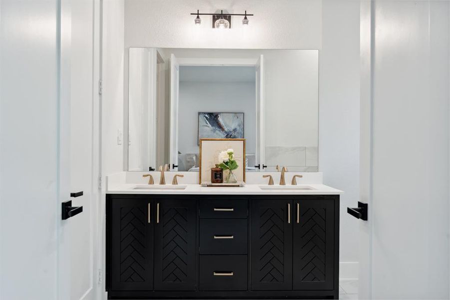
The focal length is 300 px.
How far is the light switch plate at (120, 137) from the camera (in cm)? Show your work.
Endpoints: (120, 129), (120, 144)
Actual size ≈ 12.9 cm
Apparent size = 144 − 129 = 15 px
Depth = focal length × actual size / apparent size = 300 × 12.9 / 15 = 258.0 cm
